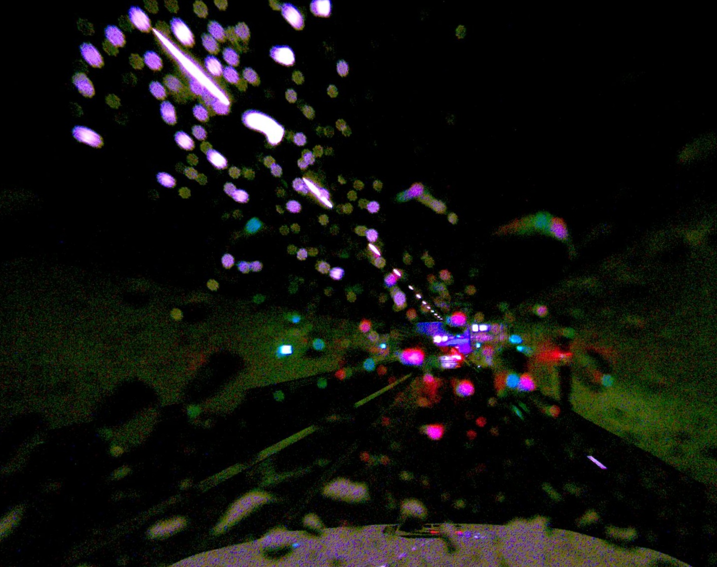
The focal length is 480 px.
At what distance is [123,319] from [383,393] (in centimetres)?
742

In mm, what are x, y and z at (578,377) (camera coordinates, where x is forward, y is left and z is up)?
(9307, -4562, -1897)

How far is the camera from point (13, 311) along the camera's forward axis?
881 centimetres

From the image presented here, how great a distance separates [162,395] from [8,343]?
4.16 metres

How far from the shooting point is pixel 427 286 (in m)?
29.8

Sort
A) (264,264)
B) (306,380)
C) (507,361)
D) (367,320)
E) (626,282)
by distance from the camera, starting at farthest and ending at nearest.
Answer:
1. (367,320)
2. (507,361)
3. (306,380)
4. (264,264)
5. (626,282)

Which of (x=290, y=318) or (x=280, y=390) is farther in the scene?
(x=290, y=318)

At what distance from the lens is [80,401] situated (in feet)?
32.4

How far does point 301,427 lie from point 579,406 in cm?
575

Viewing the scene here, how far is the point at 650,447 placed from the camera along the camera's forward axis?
5.80 metres

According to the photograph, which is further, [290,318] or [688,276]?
[290,318]

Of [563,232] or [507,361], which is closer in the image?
[563,232]

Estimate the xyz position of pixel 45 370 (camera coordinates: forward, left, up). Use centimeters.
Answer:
(925, 551, -158)

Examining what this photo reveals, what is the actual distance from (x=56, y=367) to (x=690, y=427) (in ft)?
33.6

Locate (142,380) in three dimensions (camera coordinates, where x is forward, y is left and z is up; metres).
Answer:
(11.66, 4.89, -2.27)

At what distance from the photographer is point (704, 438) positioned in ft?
14.5

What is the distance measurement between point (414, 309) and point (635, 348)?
137 ft

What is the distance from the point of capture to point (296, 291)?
22.0 meters

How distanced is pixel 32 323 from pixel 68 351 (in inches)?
35.9

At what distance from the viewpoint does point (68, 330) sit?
32.2 ft

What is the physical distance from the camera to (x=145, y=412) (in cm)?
1111

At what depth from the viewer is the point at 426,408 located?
11.0 metres

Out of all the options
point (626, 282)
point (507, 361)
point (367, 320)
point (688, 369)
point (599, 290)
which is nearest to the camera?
point (688, 369)
